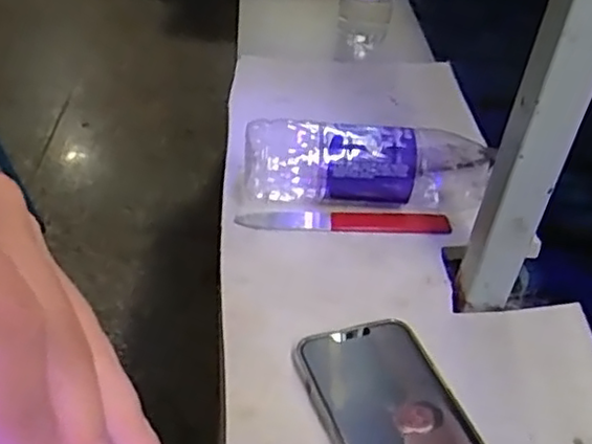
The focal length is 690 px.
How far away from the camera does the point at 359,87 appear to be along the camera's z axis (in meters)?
0.736

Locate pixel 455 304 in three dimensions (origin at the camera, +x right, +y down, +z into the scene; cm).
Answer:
(11.3, 5.8, 48.2)

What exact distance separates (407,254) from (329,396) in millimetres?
160

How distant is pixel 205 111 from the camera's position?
7.190 feet

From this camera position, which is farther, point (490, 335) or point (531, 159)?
point (490, 335)

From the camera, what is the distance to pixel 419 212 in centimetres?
57.1

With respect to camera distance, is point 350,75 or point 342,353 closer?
point 342,353

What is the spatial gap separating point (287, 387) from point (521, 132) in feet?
0.680

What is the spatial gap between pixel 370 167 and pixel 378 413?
0.208 meters

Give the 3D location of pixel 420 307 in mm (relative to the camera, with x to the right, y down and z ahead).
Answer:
(89, 61, 485)

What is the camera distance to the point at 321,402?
40.3cm

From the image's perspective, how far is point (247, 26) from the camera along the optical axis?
0.868 metres

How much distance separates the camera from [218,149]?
1862 mm

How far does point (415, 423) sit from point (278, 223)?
0.207 meters

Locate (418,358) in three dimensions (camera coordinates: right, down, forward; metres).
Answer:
(0.079, 0.087, 0.431)

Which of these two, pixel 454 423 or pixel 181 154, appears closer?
pixel 454 423

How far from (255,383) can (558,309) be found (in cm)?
22.0

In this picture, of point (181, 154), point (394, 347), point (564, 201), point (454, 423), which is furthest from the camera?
point (181, 154)

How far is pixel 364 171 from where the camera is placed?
535 millimetres

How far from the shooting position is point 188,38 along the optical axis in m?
2.523

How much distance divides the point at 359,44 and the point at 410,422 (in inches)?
22.32

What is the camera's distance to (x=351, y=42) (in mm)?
859

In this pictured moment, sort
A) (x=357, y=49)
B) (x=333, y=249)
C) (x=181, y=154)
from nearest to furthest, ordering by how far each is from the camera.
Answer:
(x=333, y=249)
(x=357, y=49)
(x=181, y=154)
